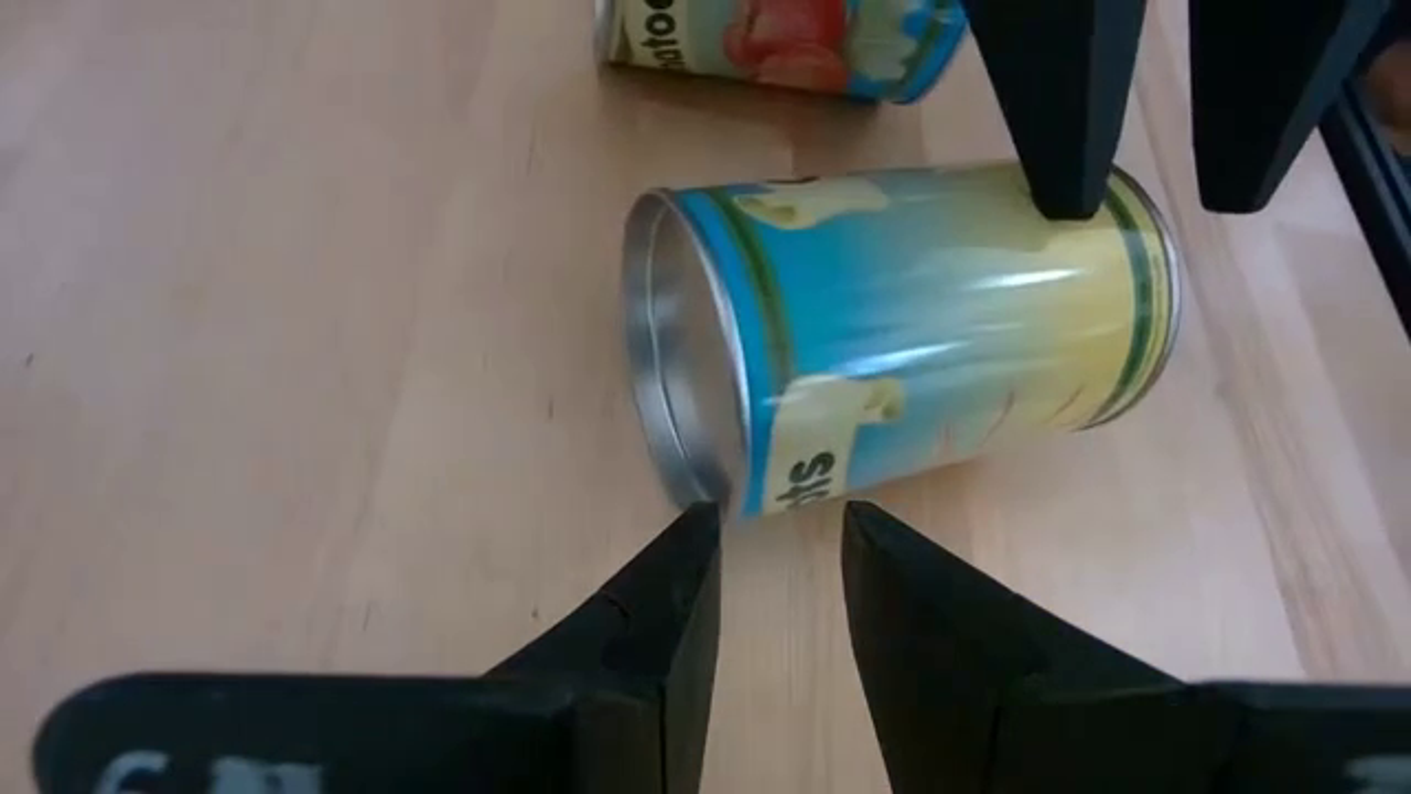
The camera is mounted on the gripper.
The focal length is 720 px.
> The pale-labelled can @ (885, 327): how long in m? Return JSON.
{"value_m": 0.115}
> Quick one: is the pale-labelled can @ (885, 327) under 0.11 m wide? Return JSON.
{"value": true}
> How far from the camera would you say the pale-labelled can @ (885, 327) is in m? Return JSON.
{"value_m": 0.121}
